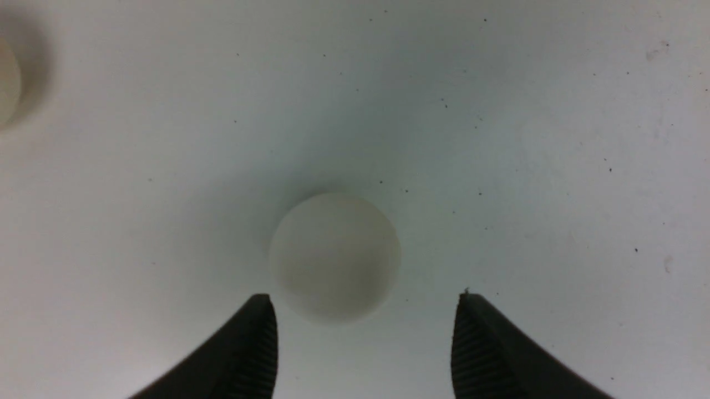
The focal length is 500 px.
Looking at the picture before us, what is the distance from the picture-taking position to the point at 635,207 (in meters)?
0.193

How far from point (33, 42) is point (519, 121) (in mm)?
173

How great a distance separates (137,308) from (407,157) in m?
0.105

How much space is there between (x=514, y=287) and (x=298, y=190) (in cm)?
8.6

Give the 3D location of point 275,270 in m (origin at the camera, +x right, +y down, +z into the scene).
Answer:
(-0.028, 0.022, 0.171)

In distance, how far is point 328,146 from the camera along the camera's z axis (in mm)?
179

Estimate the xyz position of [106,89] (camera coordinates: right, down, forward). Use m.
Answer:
(-0.085, -0.039, 0.170)

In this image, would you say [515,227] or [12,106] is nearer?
[12,106]

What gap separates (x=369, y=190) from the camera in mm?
179

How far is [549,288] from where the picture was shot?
184mm

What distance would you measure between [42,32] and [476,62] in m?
0.152

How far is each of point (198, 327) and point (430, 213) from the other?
0.088 metres

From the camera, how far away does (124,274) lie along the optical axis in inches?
6.46

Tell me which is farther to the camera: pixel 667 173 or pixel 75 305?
pixel 667 173

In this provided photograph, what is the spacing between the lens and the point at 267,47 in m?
0.179

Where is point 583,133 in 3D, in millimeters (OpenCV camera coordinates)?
(87, -28, 194)

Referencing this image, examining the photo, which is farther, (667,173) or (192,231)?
(667,173)

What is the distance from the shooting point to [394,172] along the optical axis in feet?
0.594

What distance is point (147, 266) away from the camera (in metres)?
0.165

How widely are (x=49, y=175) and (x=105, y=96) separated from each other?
32mm

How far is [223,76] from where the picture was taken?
17.6 cm
